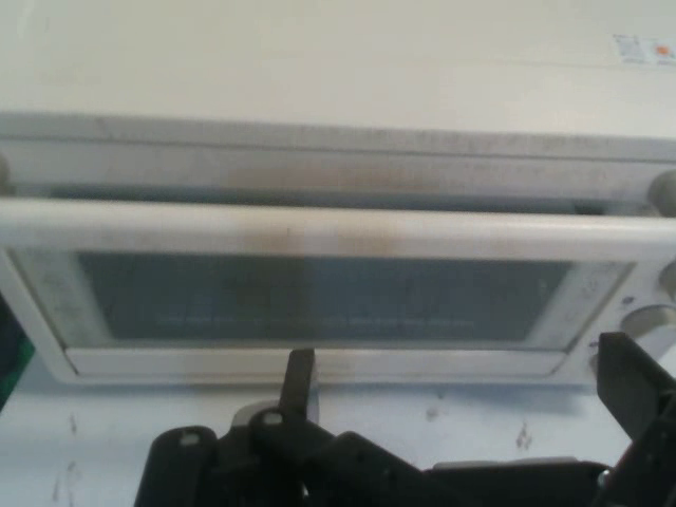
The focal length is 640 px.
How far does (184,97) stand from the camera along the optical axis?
0.32 metres

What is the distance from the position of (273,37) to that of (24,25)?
128 mm

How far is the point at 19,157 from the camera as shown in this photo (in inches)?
12.55

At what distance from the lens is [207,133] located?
0.31 m

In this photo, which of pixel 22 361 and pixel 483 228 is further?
pixel 22 361

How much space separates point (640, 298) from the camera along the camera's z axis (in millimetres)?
414

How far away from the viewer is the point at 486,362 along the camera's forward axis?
49.2 cm

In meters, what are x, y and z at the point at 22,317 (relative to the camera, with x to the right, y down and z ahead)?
(-0.201, 0.041, 0.410)

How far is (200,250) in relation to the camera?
0.992ft

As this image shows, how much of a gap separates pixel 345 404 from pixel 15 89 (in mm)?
349

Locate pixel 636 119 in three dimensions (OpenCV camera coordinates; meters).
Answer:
(0.153, -0.069, 0.332)

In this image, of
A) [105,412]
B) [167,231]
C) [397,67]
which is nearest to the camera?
[167,231]

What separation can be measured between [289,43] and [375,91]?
0.06 meters

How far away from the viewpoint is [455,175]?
33.9 centimetres

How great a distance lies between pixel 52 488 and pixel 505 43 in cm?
44.3

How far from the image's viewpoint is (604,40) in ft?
1.22

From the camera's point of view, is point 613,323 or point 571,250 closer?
point 571,250
